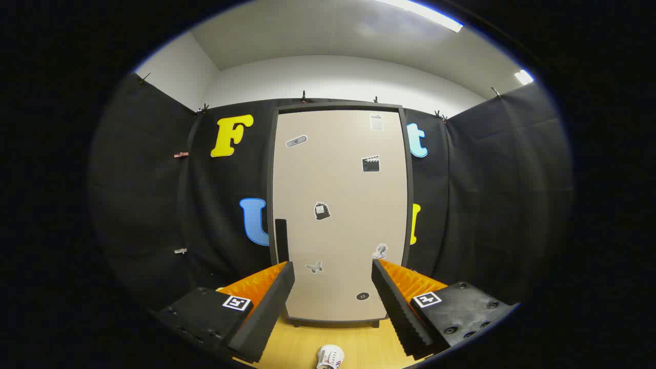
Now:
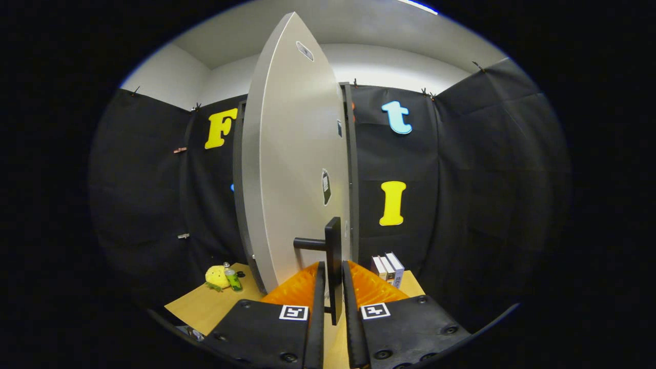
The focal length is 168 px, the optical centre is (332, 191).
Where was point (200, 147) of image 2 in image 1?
[204, 154]
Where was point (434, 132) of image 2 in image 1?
[445, 156]
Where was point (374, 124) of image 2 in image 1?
hidden
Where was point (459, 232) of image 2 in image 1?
[466, 249]
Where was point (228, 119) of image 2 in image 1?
[240, 125]
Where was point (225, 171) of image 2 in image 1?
[232, 183]
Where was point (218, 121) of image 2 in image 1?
[228, 126]
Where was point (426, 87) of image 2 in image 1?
[439, 110]
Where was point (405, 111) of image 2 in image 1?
[421, 134]
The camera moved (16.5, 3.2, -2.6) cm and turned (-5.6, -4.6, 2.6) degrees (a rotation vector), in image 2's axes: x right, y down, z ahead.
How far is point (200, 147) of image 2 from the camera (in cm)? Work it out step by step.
Match in image 1: (204, 154)
Lens distortion: too large to triangulate
Estimated depth: about 80.9 cm
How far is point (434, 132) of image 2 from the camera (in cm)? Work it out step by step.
Match in image 1: (445, 156)
Lens distortion: too large to triangulate
Estimated depth: about 79.8 cm
